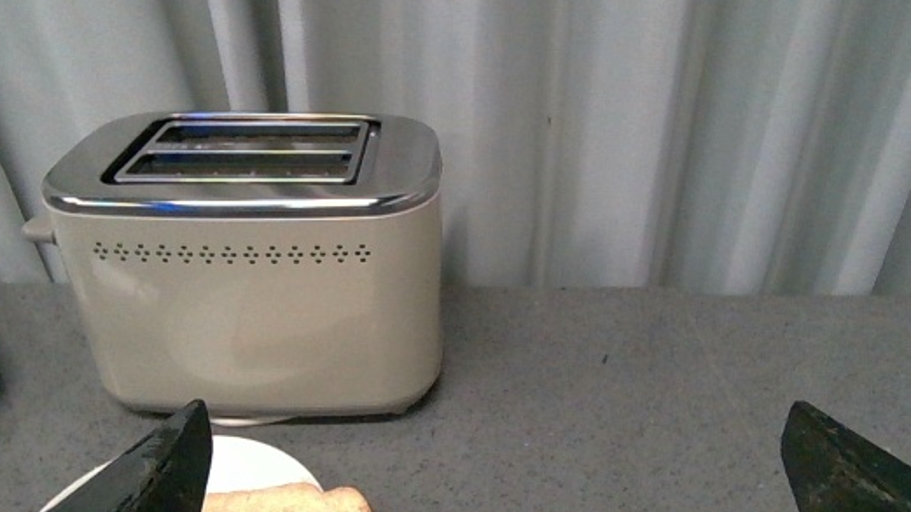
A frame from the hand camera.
### Quick check: the toaster wider than 10 centimetres?
yes

